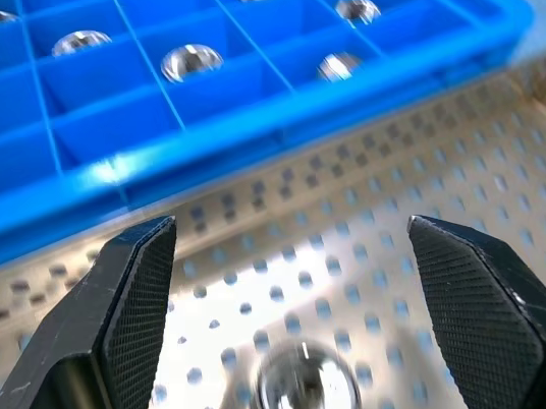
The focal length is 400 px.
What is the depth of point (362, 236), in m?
0.190
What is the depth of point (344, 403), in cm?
12.9
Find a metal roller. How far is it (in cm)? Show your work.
Position in the image: (304, 386)
Opposite edges: (256, 386), (356, 386)
Apparent size = 356 − 256 = 100 px
Physical size ≈ 3.3 cm
Distance from the camera = focal length × physical size ÷ apparent size = 400 × 3.3 ÷ 100 = 13.2 cm
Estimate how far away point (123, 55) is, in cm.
22.7
